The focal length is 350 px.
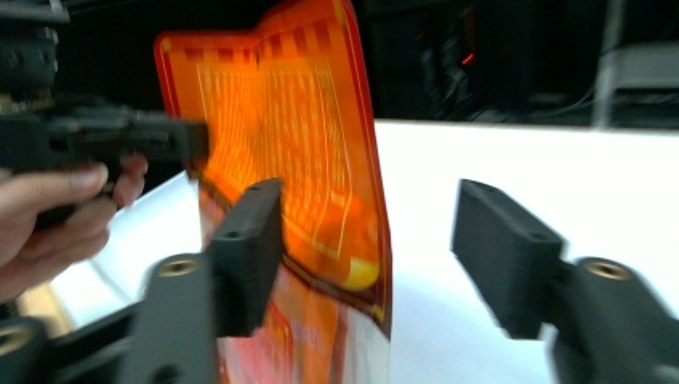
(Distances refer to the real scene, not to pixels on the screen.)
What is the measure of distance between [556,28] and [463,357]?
1921 millimetres

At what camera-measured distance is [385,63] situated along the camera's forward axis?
166.3 centimetres

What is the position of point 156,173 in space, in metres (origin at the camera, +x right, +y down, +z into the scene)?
(-0.668, -0.066, 1.267)

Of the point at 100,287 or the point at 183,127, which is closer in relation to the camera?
the point at 183,127

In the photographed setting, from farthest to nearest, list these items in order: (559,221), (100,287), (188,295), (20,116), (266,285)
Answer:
(100,287)
(559,221)
(20,116)
(266,285)
(188,295)

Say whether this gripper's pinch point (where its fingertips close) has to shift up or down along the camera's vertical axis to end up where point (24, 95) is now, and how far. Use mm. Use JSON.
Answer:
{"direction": "up", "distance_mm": 65}

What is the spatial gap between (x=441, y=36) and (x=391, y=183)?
5.290 ft

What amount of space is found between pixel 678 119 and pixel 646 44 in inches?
17.13

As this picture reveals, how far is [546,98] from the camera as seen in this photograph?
1814 millimetres

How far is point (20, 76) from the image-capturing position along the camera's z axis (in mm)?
205

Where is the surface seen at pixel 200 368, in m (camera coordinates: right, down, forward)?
(-0.019, 0.024, 0.047)

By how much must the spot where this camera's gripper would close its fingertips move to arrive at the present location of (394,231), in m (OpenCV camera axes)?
(0.048, 0.034, 0.244)

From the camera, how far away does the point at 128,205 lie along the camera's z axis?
23.0cm

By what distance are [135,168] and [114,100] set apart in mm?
1159

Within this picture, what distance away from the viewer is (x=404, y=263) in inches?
12.43

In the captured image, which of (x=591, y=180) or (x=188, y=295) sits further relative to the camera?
(x=591, y=180)

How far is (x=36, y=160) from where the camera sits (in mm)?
176

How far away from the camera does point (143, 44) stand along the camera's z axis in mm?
1192

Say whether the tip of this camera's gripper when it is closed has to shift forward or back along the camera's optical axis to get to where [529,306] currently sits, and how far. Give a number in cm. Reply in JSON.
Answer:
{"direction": "back", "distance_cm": 3.8}

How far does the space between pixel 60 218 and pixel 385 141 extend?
0.42m

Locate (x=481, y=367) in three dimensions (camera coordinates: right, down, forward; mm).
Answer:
(91, 112, 221)

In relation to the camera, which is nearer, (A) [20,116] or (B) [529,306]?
(B) [529,306]

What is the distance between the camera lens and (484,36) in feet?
5.44

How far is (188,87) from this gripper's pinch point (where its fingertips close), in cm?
15.3

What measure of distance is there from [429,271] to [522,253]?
237 mm

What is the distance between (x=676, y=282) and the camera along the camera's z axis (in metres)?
0.23

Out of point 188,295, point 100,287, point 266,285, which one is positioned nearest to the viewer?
point 188,295
